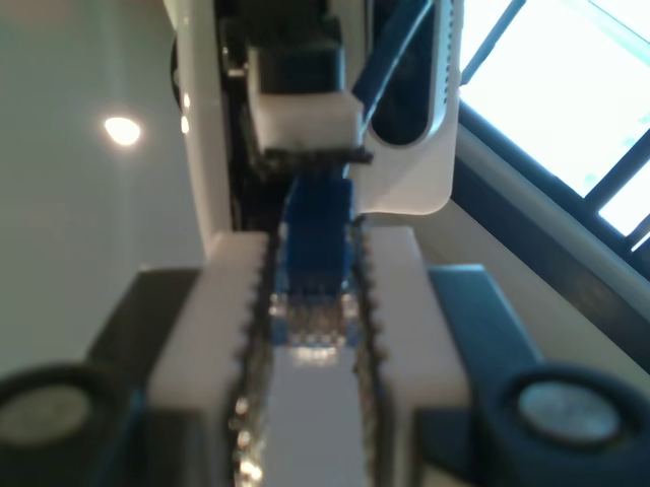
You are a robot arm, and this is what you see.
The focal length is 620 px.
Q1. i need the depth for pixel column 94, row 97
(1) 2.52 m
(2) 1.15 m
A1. (1) 2.52 m

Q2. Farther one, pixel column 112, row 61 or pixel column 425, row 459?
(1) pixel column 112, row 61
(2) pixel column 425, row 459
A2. (1) pixel column 112, row 61

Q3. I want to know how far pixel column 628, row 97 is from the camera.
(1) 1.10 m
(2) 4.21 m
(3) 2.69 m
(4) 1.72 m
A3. (3) 2.69 m

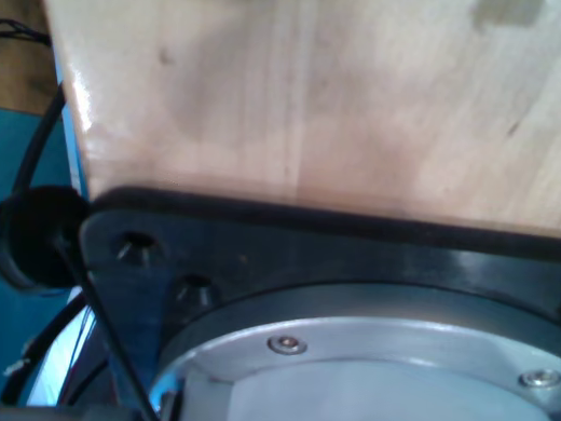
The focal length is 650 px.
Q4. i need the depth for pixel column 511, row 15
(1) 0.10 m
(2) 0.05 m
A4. (1) 0.10 m

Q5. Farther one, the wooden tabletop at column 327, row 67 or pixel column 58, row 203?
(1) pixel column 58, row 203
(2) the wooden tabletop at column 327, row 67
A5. (1) pixel column 58, row 203

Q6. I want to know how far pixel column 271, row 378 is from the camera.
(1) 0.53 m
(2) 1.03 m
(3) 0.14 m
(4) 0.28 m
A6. (3) 0.14 m

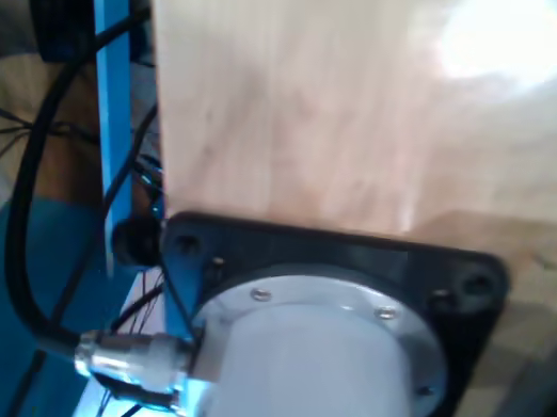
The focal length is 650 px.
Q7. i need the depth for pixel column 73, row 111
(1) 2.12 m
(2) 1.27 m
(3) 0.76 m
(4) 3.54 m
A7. (2) 1.27 m

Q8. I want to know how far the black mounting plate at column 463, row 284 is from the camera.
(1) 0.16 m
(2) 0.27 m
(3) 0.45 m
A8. (2) 0.27 m

